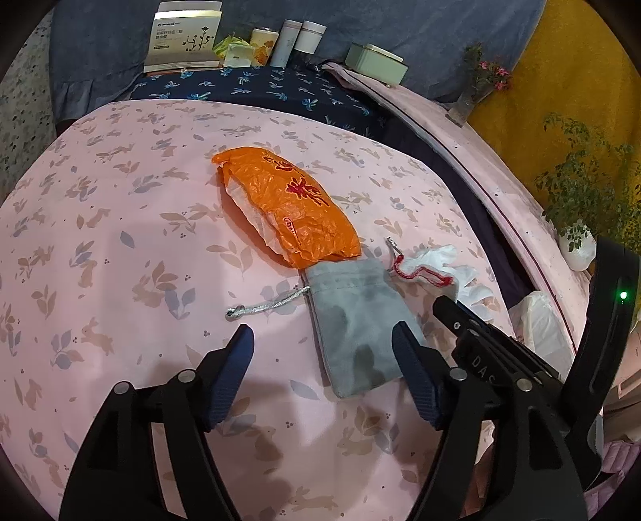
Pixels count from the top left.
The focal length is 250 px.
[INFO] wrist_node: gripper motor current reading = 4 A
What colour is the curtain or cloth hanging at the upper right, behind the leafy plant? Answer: Mustard yellow
Work out how far the point at (444, 95) is from the point at (257, 282). Answer in mm. Answer: Roughly 1317 mm
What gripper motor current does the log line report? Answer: The log line reports a gripper motor current of 4 A.
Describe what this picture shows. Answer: A black gripper reaches over a pink leaf-patterned tablecloth holding an orange plastic bag, a grey drawstring pouch and a small white bag, with containers and potted plants behind.
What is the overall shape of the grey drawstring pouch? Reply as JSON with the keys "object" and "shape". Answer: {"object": "grey drawstring pouch", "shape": "rectangular"}
